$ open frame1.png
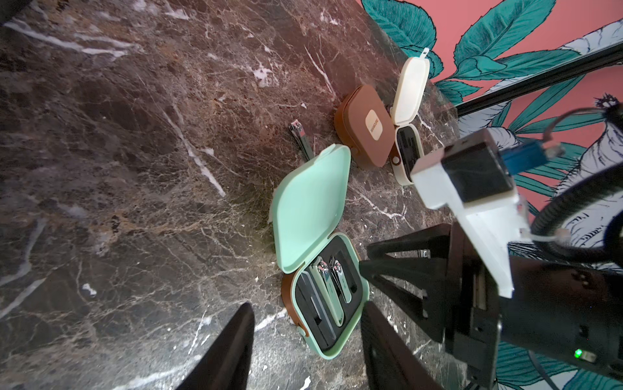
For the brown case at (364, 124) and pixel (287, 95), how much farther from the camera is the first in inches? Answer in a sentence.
The gap is 2.0 inches.

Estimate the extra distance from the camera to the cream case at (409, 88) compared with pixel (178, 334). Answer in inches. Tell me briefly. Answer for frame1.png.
Approximately 8.5 inches.

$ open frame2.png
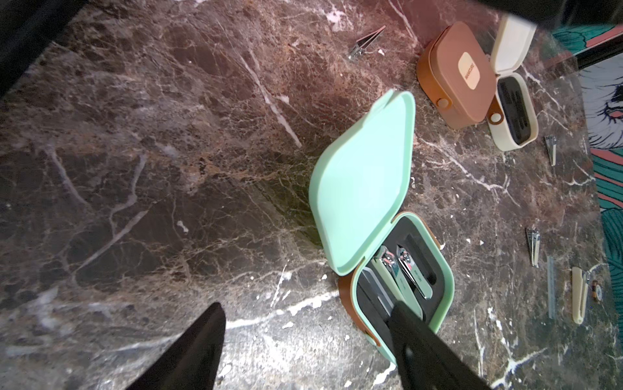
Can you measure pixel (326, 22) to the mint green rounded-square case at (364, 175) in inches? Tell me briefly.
Looks like 6.7 inches.

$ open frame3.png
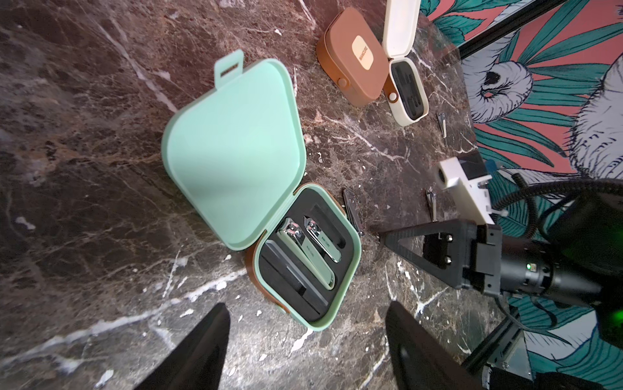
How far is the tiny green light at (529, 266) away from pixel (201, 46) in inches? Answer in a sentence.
I get 14.9 inches.

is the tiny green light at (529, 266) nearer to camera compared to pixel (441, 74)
yes

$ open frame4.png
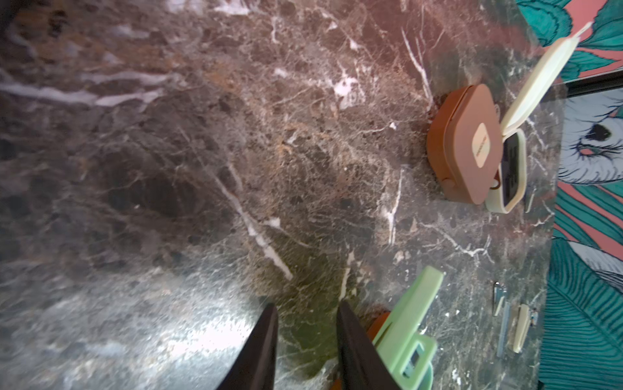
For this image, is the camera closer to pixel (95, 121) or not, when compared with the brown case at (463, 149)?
yes

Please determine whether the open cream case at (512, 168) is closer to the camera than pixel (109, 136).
no

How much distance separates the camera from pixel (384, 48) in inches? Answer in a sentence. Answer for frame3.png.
Pixel (384, 48) sits about 13.8 inches away.

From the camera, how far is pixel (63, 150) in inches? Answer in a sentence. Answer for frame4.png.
I'd say 3.7 inches.

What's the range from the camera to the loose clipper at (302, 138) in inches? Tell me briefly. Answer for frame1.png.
Somewhere near 10.7 inches.

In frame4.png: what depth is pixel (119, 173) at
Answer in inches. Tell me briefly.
Depth: 4.1 inches.

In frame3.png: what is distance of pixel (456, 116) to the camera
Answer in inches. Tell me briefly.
About 22.3 inches.

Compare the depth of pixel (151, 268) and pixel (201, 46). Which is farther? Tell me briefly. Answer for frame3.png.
Probably pixel (201, 46).

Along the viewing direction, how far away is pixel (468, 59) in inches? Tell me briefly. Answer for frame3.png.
About 27.6 inches from the camera.

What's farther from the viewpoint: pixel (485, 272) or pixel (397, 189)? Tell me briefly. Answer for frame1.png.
pixel (397, 189)

